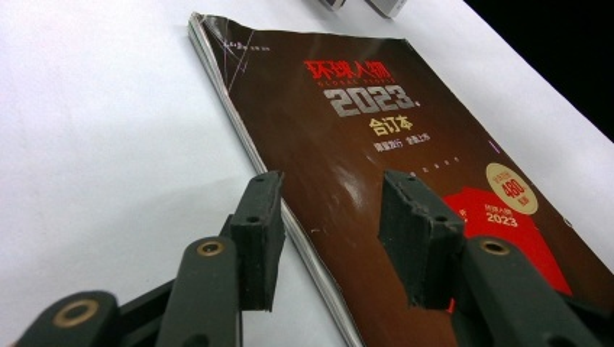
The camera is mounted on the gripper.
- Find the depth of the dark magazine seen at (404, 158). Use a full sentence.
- The dark magazine seen at (404, 158) appears at a camera distance of 20.1 centimeters.
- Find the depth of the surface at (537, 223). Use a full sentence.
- The surface at (537, 223) appears at a camera distance of 21.8 centimeters.
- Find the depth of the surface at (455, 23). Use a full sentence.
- The surface at (455, 23) appears at a camera distance of 42.6 centimeters.
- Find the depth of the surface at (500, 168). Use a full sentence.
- The surface at (500, 168) appears at a camera distance of 24.2 centimeters.
